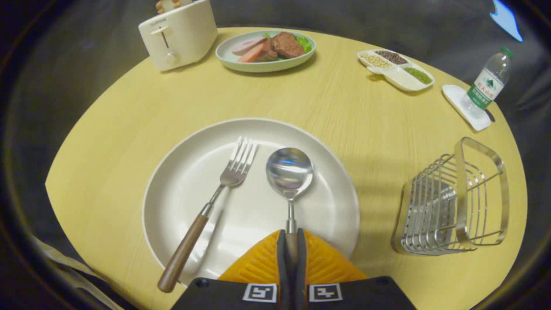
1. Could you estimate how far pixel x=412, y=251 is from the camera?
4.9 inches
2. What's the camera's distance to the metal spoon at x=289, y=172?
6.8 inches
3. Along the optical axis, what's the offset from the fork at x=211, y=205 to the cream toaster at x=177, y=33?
4.4 inches
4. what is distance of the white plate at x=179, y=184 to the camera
7.7 inches
